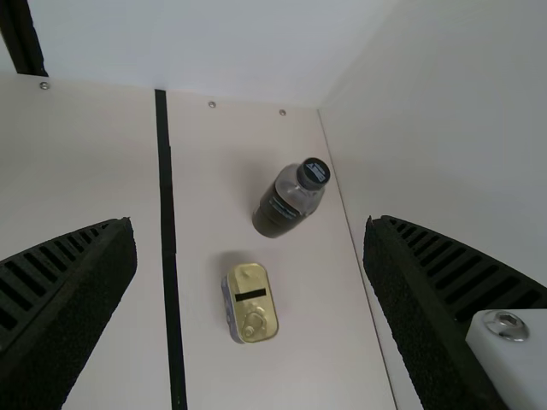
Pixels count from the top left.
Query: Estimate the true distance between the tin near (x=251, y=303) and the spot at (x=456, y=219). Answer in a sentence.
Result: The distance from the tin near (x=251, y=303) to the spot at (x=456, y=219) is 28.1 cm.
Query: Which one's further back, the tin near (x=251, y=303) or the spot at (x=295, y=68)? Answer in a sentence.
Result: Of the tin near (x=251, y=303) and the spot at (x=295, y=68), the one sitting further away is the spot at (x=295, y=68).
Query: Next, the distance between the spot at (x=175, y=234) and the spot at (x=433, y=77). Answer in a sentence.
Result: Measured point to point, the spot at (x=175, y=234) and the spot at (x=433, y=77) are 41.7 cm apart.
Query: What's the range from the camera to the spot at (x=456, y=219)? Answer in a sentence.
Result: Seen from the camera, the spot at (x=456, y=219) lies at a depth of 41.8 cm.
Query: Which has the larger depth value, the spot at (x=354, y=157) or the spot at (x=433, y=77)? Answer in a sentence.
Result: Comparing how far the spot at (x=354, y=157) and the spot at (x=433, y=77) are from the camera, the farther is the spot at (x=354, y=157).
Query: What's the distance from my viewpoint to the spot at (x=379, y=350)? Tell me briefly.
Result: The spot at (x=379, y=350) is at a depth of 52.4 cm.
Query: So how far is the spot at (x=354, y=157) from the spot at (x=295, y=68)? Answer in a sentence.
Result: A string stretched from the spot at (x=354, y=157) to the spot at (x=295, y=68) would measure 18.9 cm.
